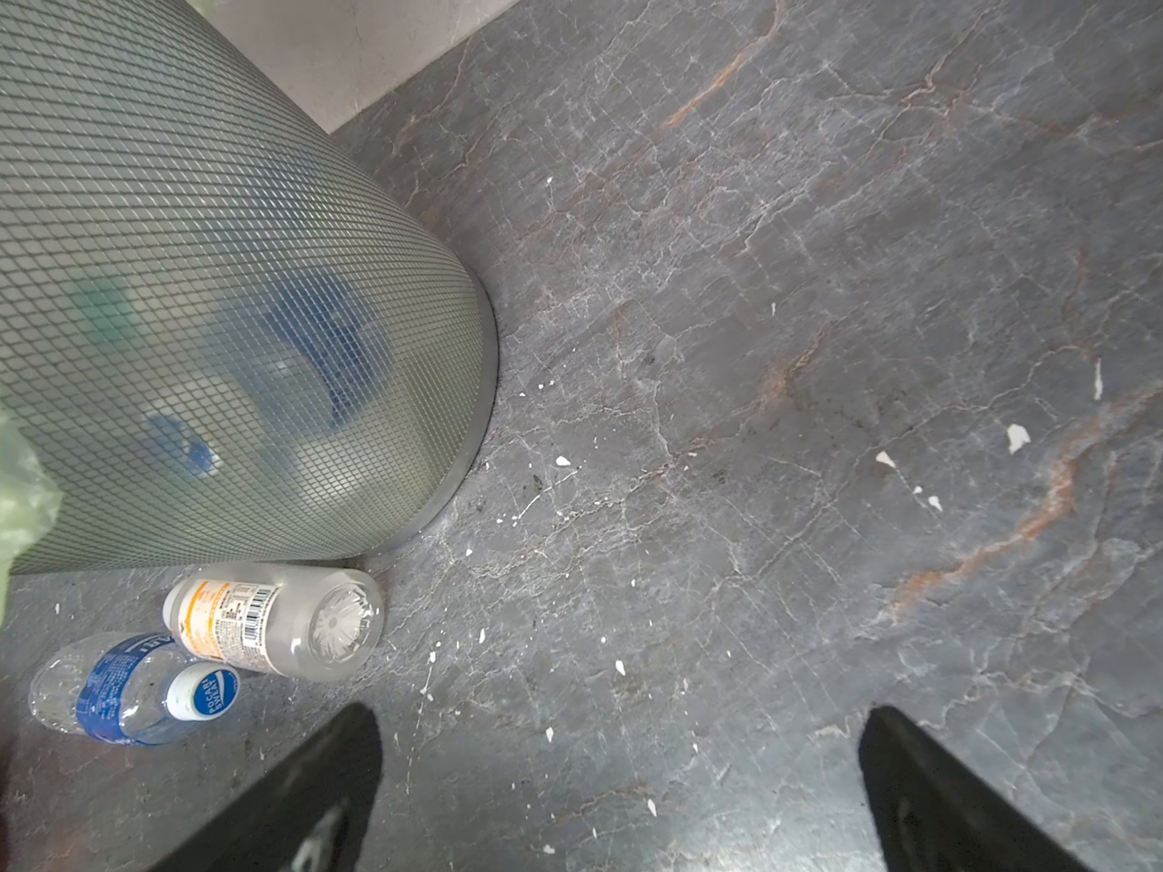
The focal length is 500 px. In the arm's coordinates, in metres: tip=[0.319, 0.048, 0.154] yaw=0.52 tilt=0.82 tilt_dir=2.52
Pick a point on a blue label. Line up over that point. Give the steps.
Blue label: pixel (105, 693)
Where the gripper would land: (746, 644)
Error right in the picture ~ -0.381 m
Error up in the picture ~ -0.035 m
Picture right, in the arm's axes = (cos(yaw), sin(yaw)) = (cos(0.52), sin(0.52)) = (0.868, 0.497)
Picture up, in the arm's axes = (-sin(yaw), cos(yaw)) = (-0.497, 0.868)
Move = error right * picture right + error up * picture up = -0.381 * (0.868, 0.497) + (-0.035) * (-0.497, 0.868) = (-0.313, -0.220) m
New position = tip + move = (0.319, 0.048) + (-0.313, -0.220) = (0.006, -0.172) m
Length of the move = sqrt((-0.313)**2 + (-0.220)**2) = 0.383 m
Lined up before the move (within 0.02 m)? 0.383 >= 0.02, so no
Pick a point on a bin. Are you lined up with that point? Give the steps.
Bin: pixel (213, 307)
Where the gripper would land: (746, 644)
Error right in the picture ~ -0.149 m
Error up in the picture ~ 0.113 m
Picture right, in the arm's axes = (cos(yaw), sin(yaw)) = (cos(0.52), sin(0.52)) = (0.868, 0.497)
Picture up, in the arm's axes = (-sin(yaw), cos(yaw)) = (-0.497, 0.868)
Move = error right * picture right + error up * picture up = -0.149 * (0.868, 0.497) + 0.113 * (-0.497, 0.868) = (-0.185, 0.024) m
New position = tip + move = (0.319, 0.048) + (-0.185, 0.024) = (0.134, 0.072) m
Length of the move = sqrt((-0.185)**2 + 0.024**2) = 0.187 m
Lined up (within 0.02 m)? 0.187 >= 0.02, so no
